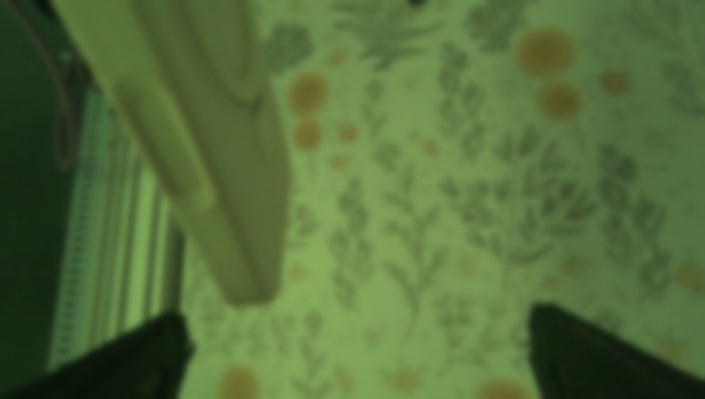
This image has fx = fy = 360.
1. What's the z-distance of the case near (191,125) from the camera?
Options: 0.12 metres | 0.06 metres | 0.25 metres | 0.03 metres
0.06 metres
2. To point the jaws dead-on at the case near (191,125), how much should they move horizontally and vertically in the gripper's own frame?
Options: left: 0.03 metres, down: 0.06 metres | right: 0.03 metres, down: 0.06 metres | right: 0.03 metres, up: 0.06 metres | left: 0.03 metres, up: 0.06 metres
left: 0.03 metres, up: 0.06 metres
